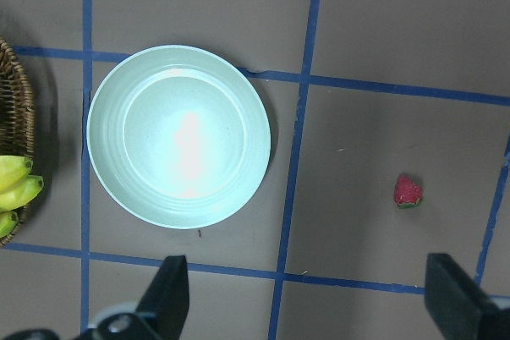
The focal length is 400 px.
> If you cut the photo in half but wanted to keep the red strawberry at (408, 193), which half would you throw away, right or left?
left
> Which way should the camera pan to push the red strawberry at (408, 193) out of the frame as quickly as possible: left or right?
left
